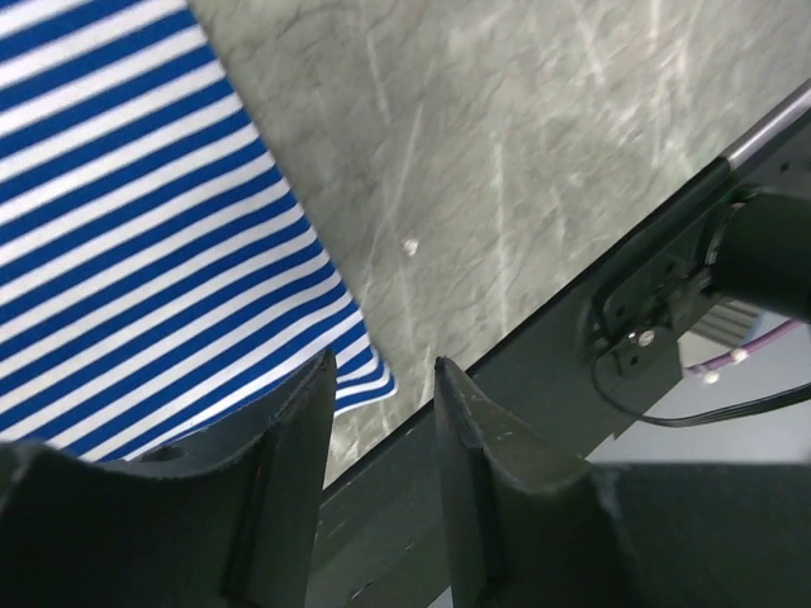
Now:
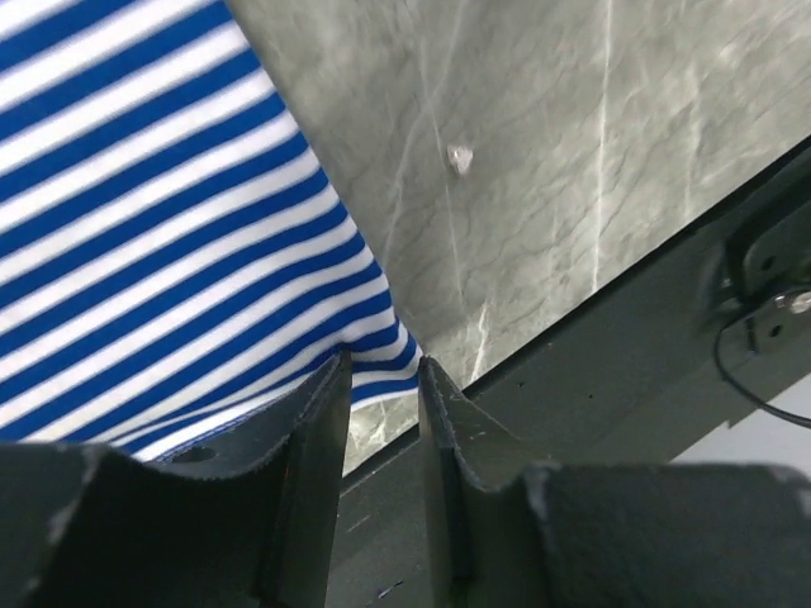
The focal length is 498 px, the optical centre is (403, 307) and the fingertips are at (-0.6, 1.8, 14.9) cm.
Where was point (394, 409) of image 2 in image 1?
[365, 430]
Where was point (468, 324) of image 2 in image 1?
[417, 362]
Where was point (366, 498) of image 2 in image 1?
[343, 506]
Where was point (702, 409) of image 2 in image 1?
[592, 425]
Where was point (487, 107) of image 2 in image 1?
[426, 214]
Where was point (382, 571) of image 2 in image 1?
[354, 573]
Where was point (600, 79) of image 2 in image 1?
[496, 195]
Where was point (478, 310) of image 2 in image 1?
[423, 351]
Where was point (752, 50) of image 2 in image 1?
[589, 175]
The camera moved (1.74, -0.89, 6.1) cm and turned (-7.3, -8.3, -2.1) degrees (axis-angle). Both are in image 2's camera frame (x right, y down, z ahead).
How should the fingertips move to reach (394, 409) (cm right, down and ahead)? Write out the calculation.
In image 1: (365, 430)
Lens distortion: small
Corrected for the turn = (365, 430) rotated by (7.3, 8.3, 2.1) degrees = (434, 364)
Shift in y = 364 - 409 = -45 px
Pixels from centre = 364 - 307 = 57 px
Depth = (focal length · move down - pixels from centre · move ahead) / shift = (498 · (-0.89) - 57 · 6.1) / (-45) = (-443.22 - 347.7) / (-45) = -790.92 / (-45) = 17.6 cm
Right of the camera = (x - centre x) · depth / focal length = (394 - 403) · 17.6 / 498 = -0.3 cm
Down from the camera = (y - centre y) · depth / focal length = (409 - 307) · 17.6 / 498 = 3.6 cm
Offset = (right, down, depth) - fingertips = (-0.3, 3.6, 17.6) - (-0.6, 1.8, 14.9) = (0.3, 1.8, 2.7) cm
If I closed now, would that point be between the fingertips? no
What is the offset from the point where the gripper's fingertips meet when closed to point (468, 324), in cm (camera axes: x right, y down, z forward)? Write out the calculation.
In image 1: (417, 362)
Lens distortion: small
Corrected for the turn = (417, 362) rotated by (7.3, 8.3, 2.1) degrees = (489, 300)
Shift in y = 300 - 324 = -24 px
Pixels from centre = 300 - 307 = -7 px
Depth = (focal length · move down - pixels from centre · move ahead) / shift = (498 · (-0.89) - (-7) · 6.1) / (-24) = (-443.22 - (-42.7)) / (-24) = -400.52 / (-24) = 16.7 cm
Right of the camera = (x - centre x) · depth / focal length = (468 - 403) · 16.7 / 498 = 2.2 cm
Down from the camera = (y - centre y) · depth / focal length = (324 - 307) · 16.7 / 498 = 0.6 cm
Offset = (right, down, depth) - fingertips = (2.2, 0.6, 16.7) - (-0.6, 1.8, 14.9) = (2.8, -1.2, 1.8) cm
If I closed now, would that point be between the fingertips? no
